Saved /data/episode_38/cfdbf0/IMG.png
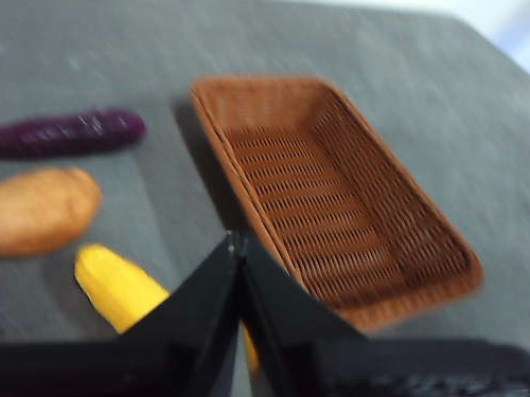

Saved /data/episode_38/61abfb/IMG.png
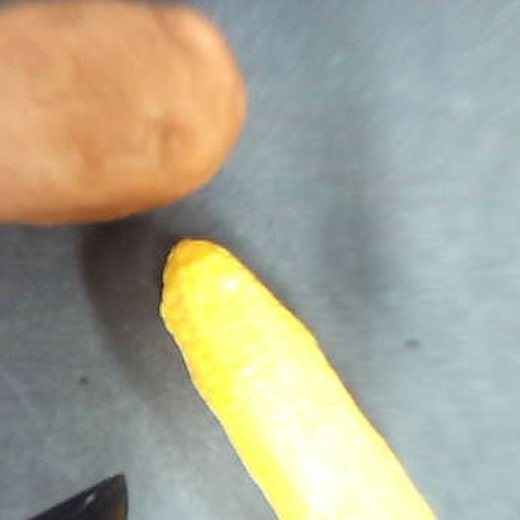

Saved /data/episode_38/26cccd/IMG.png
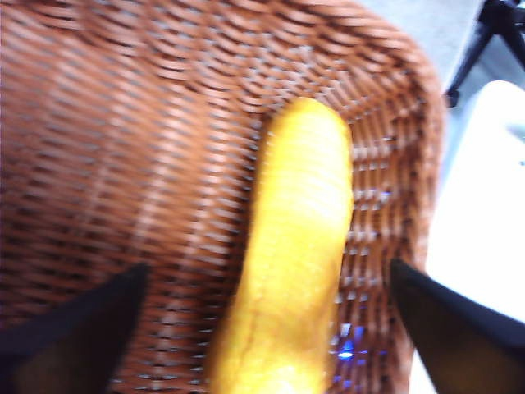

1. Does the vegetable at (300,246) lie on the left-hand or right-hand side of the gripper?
right
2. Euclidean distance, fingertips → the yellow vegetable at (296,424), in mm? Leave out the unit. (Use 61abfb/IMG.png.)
72
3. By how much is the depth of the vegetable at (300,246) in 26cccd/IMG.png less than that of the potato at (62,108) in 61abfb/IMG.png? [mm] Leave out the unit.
41
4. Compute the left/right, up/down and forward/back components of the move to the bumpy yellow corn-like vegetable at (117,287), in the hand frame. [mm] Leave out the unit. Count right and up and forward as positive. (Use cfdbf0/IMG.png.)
-85, -135, 166
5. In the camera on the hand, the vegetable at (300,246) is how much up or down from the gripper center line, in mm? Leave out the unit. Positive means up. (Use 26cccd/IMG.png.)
10
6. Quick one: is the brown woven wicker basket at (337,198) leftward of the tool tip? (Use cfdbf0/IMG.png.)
no
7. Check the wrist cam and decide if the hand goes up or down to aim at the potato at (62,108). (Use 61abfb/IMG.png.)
up
